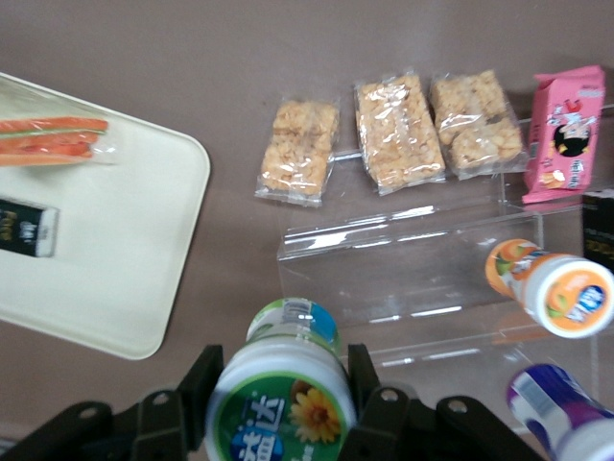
- Checking: how far is the spot at (385, 77) from my camera right now?
- That's 38.7 centimetres.
- Depth check: which is nearer the camera, the orange-capped bottle located at (550, 286) or the green gum located at (283, 390)?
- The closer one is the green gum.
- depth of the spot at (574, 66) relative to the blue-topped bottle located at (566, 411), how much more
- It's 15.6 centimetres farther away.
- How far away from the viewer does the spot at (348, 227) sit?
- Approximately 41.1 centimetres.
- The spot at (500, 29) is how far from the camera?
- Depth: 37.8 centimetres.
- How much distance separates the camera from the spot at (217, 153)?
- 40.2 centimetres, roughly.
